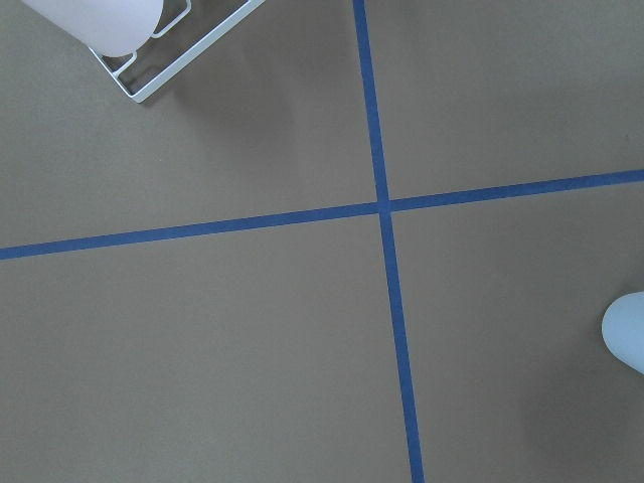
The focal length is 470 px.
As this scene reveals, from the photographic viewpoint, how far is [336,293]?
396mm

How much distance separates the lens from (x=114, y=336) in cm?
40.8

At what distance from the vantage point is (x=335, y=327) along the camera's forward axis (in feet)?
1.29

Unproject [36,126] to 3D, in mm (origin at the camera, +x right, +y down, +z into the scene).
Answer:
(-260, -108, 425)

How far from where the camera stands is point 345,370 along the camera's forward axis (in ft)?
1.28

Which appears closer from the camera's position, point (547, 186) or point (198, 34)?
point (547, 186)

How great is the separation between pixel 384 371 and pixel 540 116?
25.0 centimetres

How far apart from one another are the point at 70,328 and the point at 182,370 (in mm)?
108

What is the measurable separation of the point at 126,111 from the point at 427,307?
31.5cm

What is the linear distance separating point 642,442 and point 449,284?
19.6 cm

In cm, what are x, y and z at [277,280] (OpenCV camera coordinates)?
(-3.9, 3.1, 40.0)

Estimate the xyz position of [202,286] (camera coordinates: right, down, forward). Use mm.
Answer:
(-103, 36, 405)

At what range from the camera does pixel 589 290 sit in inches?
14.98

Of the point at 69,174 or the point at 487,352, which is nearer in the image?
the point at 487,352

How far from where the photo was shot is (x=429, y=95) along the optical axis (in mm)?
398

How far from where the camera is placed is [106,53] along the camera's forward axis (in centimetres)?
34.0

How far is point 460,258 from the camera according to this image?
38.9 centimetres

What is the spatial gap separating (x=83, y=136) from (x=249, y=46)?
0.556 ft

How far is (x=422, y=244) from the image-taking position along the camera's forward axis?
0.39m

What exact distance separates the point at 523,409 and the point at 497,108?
249mm

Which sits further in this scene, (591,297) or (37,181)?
(37,181)
